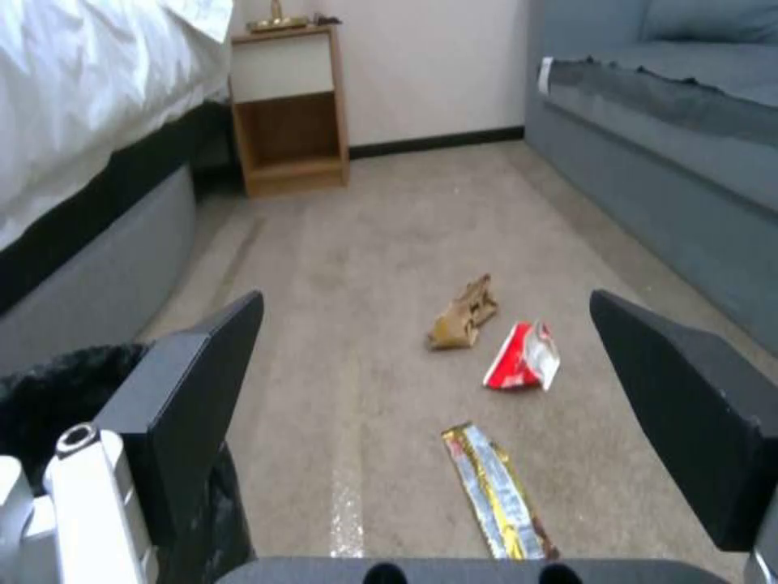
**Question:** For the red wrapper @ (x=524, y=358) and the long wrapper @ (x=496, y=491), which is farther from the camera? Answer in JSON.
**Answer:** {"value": "red wrapper"}

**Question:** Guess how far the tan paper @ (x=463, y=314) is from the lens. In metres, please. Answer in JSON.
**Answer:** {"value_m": 0.779}

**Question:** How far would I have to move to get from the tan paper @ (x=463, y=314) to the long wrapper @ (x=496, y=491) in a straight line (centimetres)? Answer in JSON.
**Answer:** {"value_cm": 30.6}

